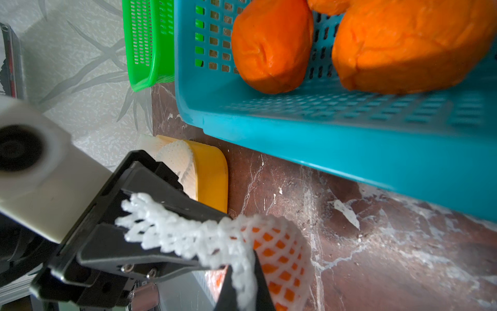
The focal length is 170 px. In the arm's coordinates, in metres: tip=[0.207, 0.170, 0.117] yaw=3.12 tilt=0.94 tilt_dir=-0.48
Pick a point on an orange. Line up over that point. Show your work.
Orange: at (279, 255)
Where the gripper would land: (335, 206)
Gap right in the picture ≈ 0.011 m (measured in the arm's xy plane; from this camera angle, the point appears left of the landing spot)
Gap up in the picture ≈ 0.000 m
Picture right, in the arm's axes = (cos(yaw), sin(yaw)) = (cos(3.12), sin(3.12)) = (-1.000, 0.022)
Picture up, in the arm's axes = (-sin(yaw), cos(yaw)) = (-0.022, -1.000)
Move = gap right × picture right + gap up × picture up = 0.011 × (-1.000, 0.022) + 0.000 × (-0.022, -1.000) = (-0.011, 0.000) m
New position = tip + move = (0.207, 0.170) + (-0.011, 0.000) = (0.196, 0.170) m
Length of the move = √((-0.011)² + 0.000²) = 0.011 m
Lined up to begin with (within 0.02 m)? 0.011 < 0.02, so yes
